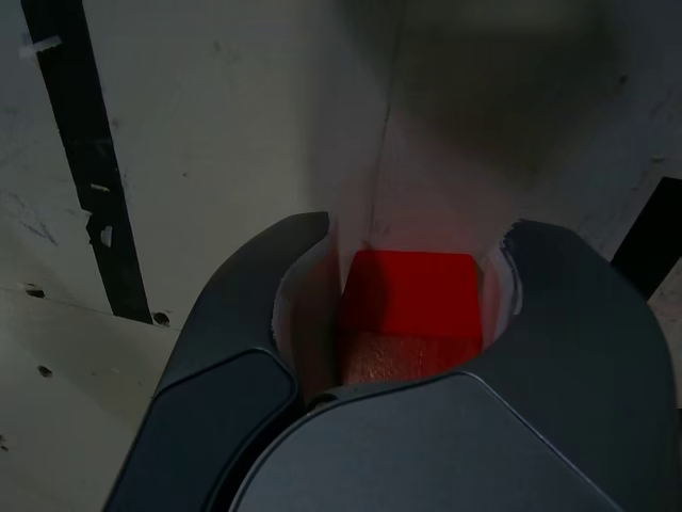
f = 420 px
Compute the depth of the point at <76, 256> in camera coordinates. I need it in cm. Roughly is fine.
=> 18 cm
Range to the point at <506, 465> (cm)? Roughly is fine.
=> 5 cm
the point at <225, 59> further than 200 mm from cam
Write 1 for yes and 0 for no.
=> 0
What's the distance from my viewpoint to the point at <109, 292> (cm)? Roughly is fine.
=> 19 cm
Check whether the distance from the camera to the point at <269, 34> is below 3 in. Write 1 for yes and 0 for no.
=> 0
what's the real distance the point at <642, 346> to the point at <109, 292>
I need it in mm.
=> 194 mm
